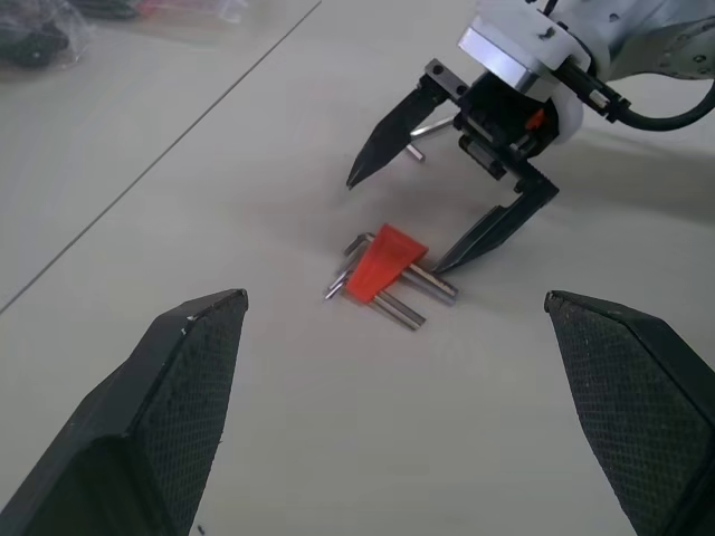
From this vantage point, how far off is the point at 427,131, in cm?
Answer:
The point at 427,131 sits about 31.9 cm away.
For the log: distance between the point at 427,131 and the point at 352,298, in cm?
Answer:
That's roughly 15.1 cm.
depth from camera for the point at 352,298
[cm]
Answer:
That's 23.9 cm.
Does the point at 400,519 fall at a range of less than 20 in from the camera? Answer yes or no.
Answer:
yes
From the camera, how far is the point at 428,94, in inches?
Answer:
About 10.0 in from the camera.
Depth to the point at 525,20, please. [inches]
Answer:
I'd say 7.5 in.
